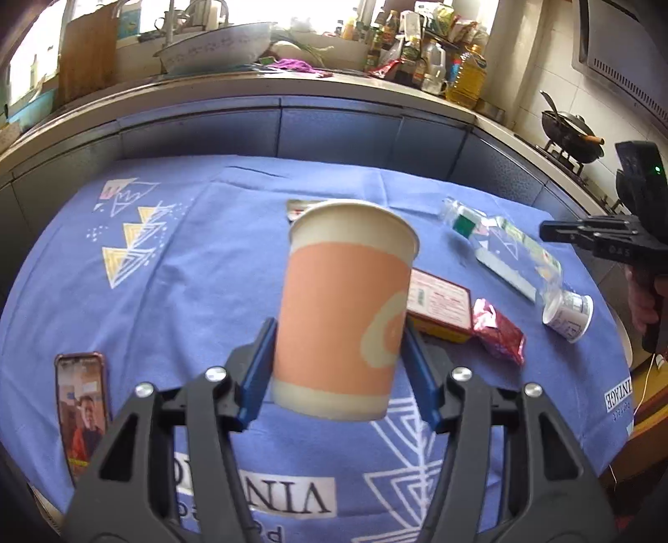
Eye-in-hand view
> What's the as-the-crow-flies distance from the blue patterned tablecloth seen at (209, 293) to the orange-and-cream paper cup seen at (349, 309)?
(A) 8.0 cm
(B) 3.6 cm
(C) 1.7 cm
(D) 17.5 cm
(D)
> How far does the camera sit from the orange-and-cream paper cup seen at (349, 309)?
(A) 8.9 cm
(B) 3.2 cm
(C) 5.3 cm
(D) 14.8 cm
(A)
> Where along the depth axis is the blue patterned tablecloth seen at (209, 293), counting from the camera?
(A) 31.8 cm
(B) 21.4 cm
(B)
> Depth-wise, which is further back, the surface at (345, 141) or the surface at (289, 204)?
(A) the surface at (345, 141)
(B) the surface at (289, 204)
(A)
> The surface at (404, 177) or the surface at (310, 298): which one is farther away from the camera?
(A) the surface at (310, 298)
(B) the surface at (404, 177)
(B)
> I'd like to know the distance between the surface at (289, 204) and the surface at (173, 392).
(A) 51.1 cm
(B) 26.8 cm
(B)
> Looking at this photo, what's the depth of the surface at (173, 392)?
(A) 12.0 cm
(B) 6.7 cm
(B)
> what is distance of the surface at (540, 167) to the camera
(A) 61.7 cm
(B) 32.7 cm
(A)
